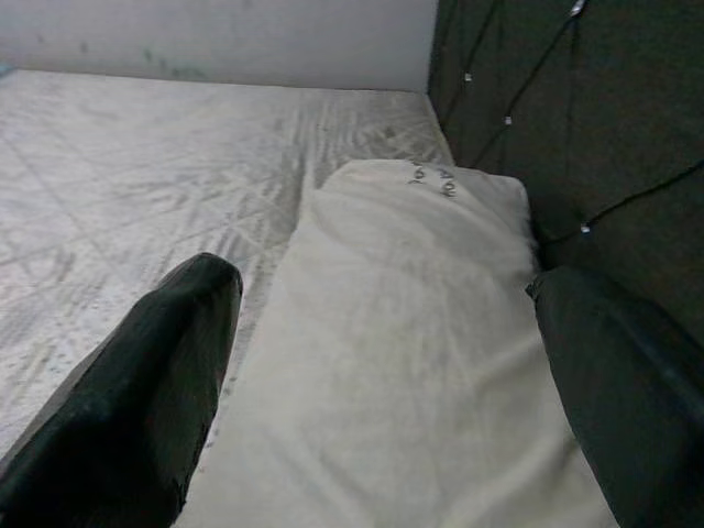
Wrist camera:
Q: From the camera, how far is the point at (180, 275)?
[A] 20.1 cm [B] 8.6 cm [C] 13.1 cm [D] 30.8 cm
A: B
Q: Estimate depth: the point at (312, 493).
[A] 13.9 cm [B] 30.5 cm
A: B
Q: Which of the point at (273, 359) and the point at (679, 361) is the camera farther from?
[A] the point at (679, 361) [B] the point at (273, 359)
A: B
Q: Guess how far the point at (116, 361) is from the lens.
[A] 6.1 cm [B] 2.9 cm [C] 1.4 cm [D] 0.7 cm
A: A
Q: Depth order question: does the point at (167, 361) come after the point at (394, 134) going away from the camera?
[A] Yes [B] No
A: B
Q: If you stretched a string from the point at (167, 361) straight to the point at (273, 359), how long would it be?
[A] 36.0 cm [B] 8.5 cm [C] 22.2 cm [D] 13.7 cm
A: A
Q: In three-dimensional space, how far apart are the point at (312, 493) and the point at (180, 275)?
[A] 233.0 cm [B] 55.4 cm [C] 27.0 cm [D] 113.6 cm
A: C
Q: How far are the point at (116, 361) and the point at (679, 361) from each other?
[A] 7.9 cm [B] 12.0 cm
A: A
